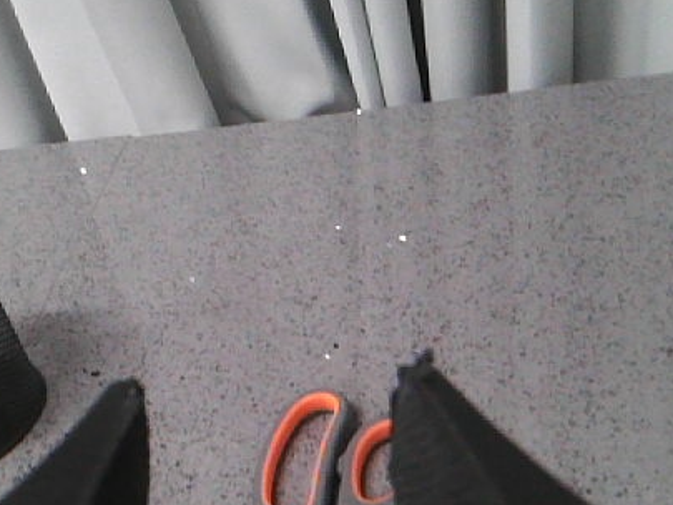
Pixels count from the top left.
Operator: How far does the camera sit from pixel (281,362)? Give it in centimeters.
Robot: Roughly 41.9 cm from the viewpoint.
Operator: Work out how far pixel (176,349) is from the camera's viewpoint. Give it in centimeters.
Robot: Close to 43.8 cm.
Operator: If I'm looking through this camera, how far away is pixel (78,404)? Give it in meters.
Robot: The depth is 0.418 m.
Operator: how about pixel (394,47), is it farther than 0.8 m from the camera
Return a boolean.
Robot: false
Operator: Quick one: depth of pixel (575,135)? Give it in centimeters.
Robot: About 55.2 cm from the camera.
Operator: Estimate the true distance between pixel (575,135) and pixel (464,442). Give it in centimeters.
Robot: Roughly 49.2 cm in a straight line.
